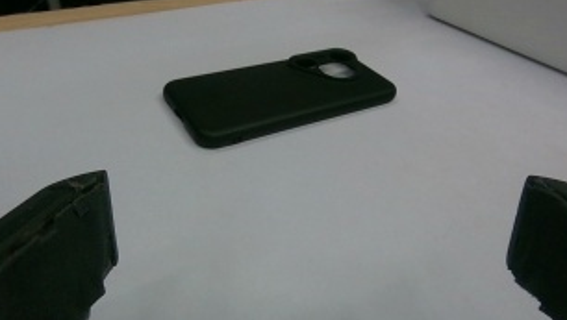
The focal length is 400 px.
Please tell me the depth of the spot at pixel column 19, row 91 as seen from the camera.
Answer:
0.271 m
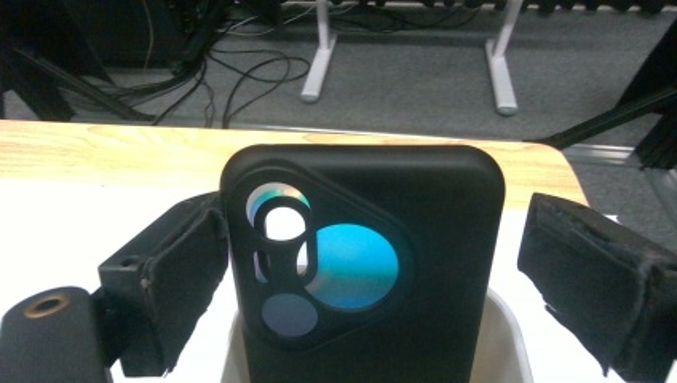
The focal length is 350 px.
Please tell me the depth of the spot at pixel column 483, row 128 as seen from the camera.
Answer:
1.265 m
